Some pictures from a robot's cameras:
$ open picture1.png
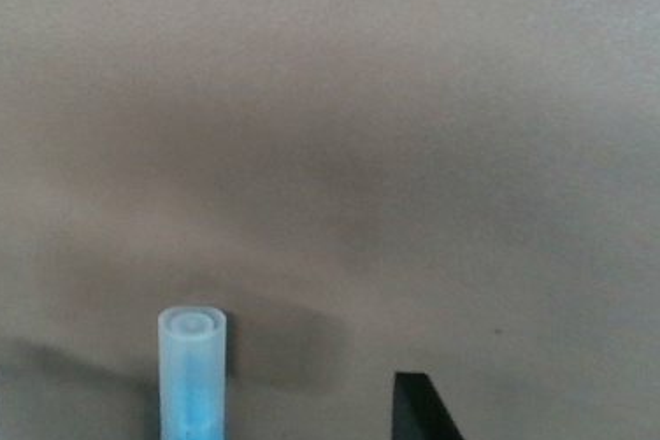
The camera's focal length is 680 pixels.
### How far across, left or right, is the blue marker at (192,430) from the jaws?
0.002 metres left

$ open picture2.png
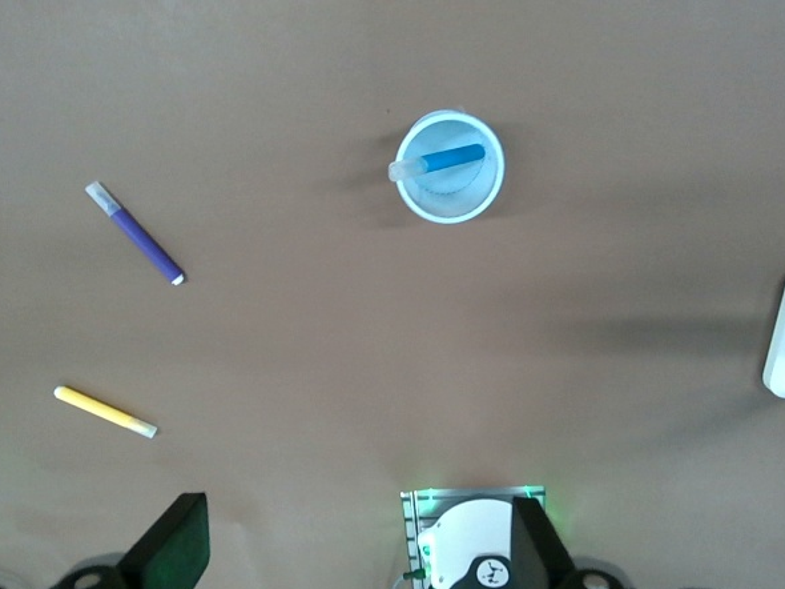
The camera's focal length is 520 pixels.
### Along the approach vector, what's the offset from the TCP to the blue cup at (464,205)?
approx. 0.327 metres

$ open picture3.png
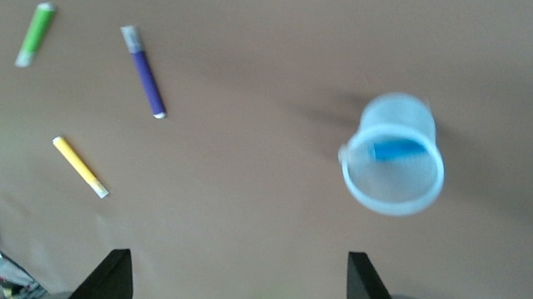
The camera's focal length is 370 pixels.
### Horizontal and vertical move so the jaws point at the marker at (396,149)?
0.152 metres right, then 0.008 metres up

